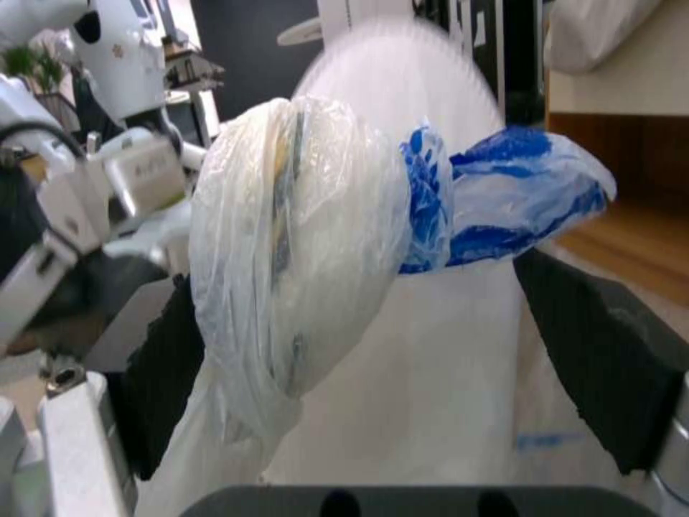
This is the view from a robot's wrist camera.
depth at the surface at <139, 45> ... 1.182 meters
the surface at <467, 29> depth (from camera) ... 1.636 meters
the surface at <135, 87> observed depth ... 1.195 meters
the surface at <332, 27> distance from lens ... 1.642 meters
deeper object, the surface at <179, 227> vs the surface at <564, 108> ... the surface at <179, 227>
